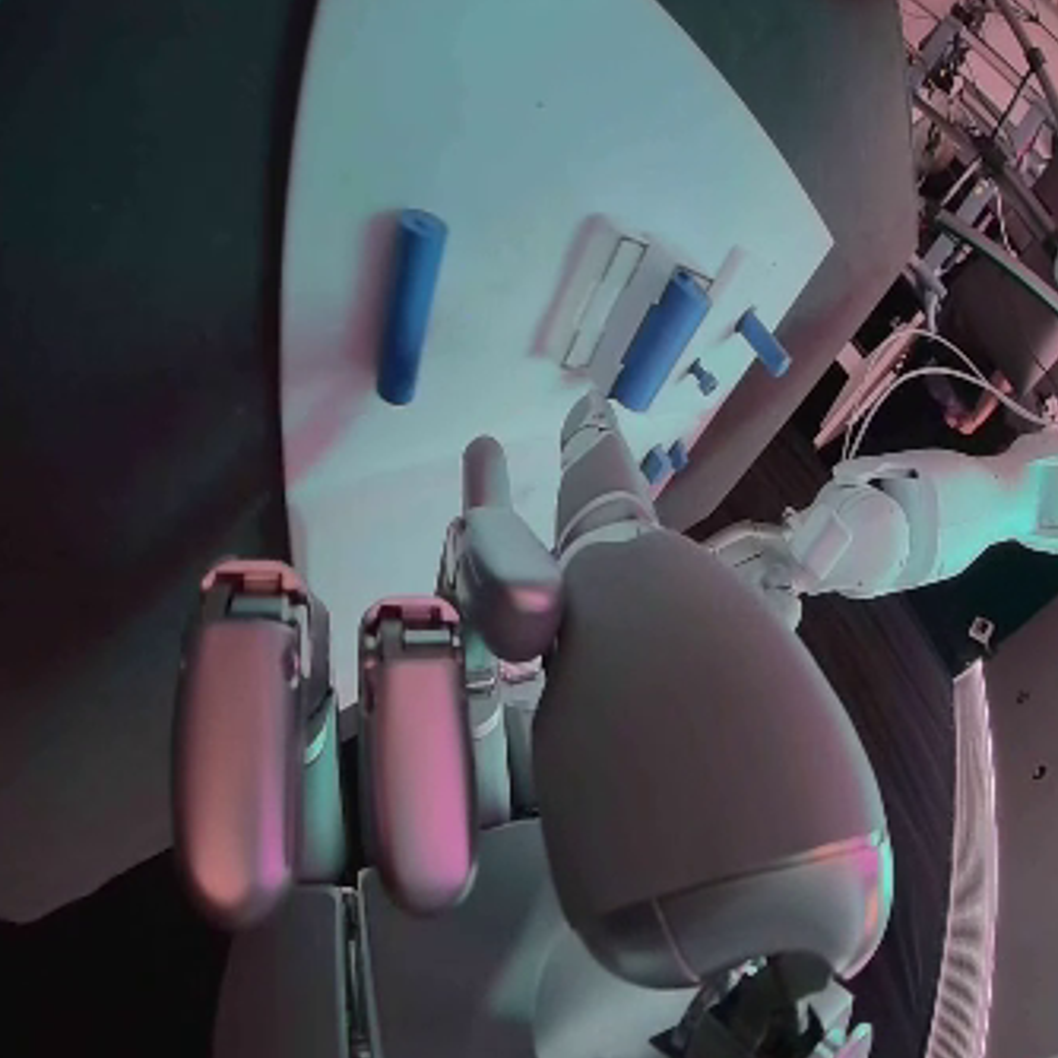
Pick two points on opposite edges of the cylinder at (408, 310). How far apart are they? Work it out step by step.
True size ~ 4.9 cm
Edges: (394, 404), (424, 210)
Apparent size = sqrt((424 - 394)**2 + (404 - 210)**2) = 196 px
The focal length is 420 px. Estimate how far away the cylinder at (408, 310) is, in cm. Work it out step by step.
Depth = focal length * true size / apparent size = 420 * 4.9 / 196 = 10.5 cm
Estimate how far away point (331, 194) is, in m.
0.080
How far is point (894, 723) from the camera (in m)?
1.666
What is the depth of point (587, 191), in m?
0.129
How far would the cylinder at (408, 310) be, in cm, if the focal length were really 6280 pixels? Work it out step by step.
Depth = focal length * true size / apparent size = 6280 * 4.9 / 196 = 157.0 cm
